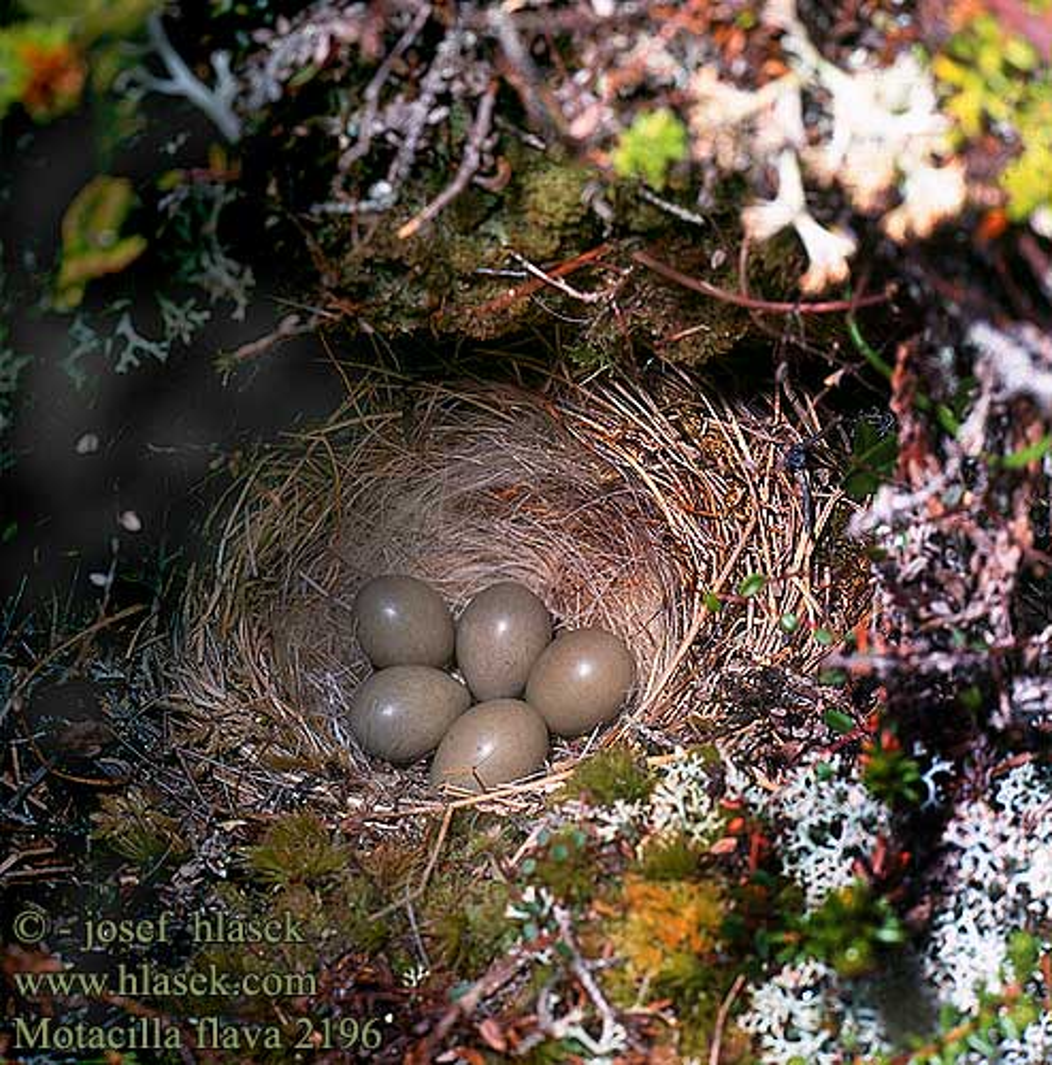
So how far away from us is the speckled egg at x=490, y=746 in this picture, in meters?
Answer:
Relative to the camera, the speckled egg at x=490, y=746 sits at a depth of 0.285 meters.
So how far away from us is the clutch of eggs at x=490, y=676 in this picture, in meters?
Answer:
Relative to the camera, the clutch of eggs at x=490, y=676 sits at a depth of 0.302 meters.
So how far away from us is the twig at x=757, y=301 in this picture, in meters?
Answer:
Relative to the camera, the twig at x=757, y=301 sits at a depth of 0.230 meters.
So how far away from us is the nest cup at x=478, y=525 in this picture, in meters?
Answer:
Relative to the camera, the nest cup at x=478, y=525 sits at a depth of 0.320 meters.
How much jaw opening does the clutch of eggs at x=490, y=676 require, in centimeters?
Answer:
The physical width of the clutch of eggs at x=490, y=676 comes out to 4.1 centimeters.
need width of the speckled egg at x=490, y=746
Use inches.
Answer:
Measured across, the speckled egg at x=490, y=746 comes to 0.5 inches.
